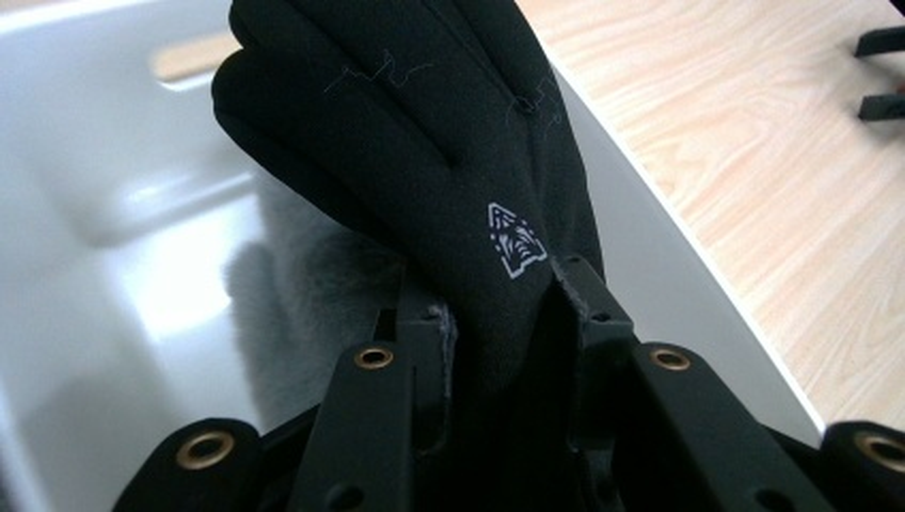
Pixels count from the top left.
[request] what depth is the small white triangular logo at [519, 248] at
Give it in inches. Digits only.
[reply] 3.5
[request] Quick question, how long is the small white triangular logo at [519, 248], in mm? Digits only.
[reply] 13
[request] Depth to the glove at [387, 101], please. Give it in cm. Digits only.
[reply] 9.0
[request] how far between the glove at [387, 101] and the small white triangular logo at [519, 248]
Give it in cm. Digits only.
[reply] 3.8
